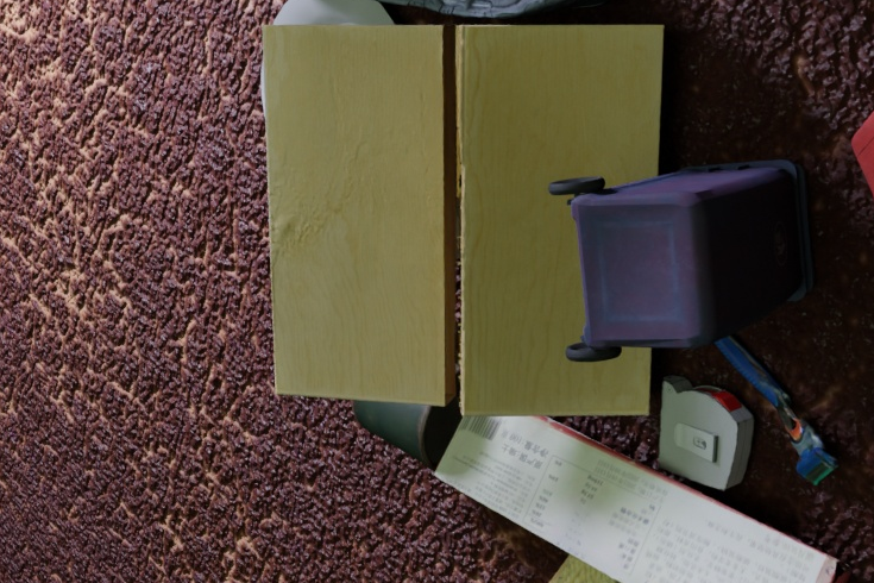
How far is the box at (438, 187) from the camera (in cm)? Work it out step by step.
Edges: (266, 170), (658, 170)
Actual span ~ 25.3 cm
Apparent span = 658 - 266 = 392 px
Focal length ~ 1090 px
Distance from the camera = focal length * actual span / apparent span = 1090 * 25.3 / 392 = 70.3 cm
